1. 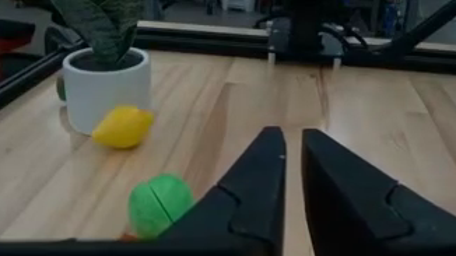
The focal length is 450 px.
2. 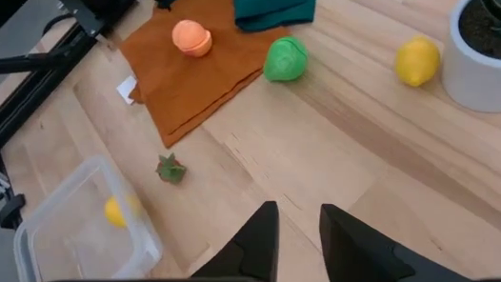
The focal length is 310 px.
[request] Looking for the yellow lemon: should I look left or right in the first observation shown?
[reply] left
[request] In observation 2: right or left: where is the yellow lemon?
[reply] right
